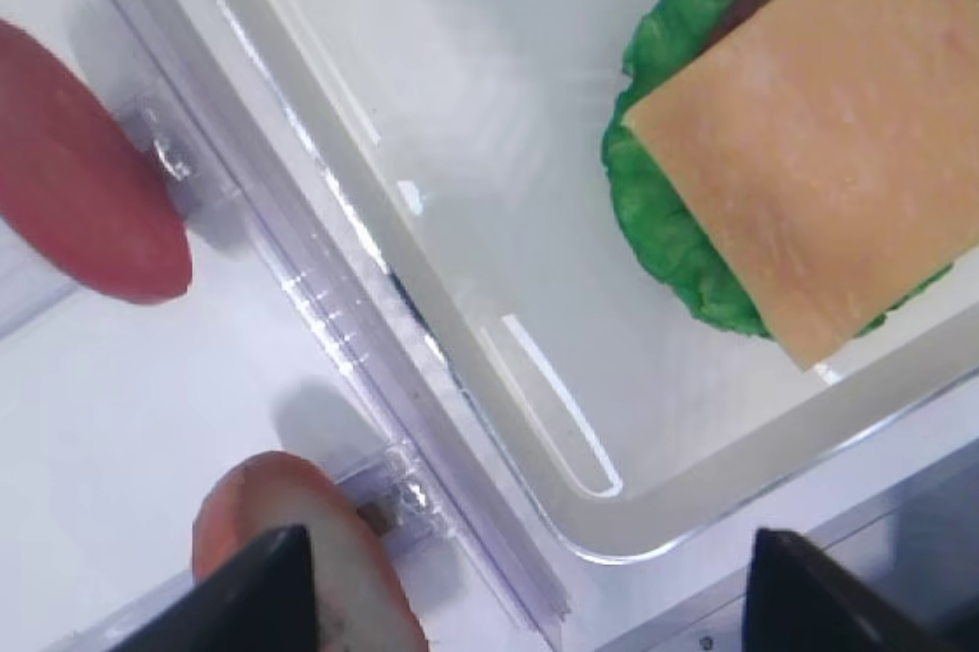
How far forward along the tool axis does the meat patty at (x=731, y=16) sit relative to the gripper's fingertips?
Around 13.9 cm forward.

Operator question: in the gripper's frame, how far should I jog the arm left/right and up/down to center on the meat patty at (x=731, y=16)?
Move the gripper 5.4 cm right and 7.2 cm up.

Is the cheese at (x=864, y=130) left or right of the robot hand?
The answer is right.

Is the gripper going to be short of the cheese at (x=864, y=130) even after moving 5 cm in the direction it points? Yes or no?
Yes

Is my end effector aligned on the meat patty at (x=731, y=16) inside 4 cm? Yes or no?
No

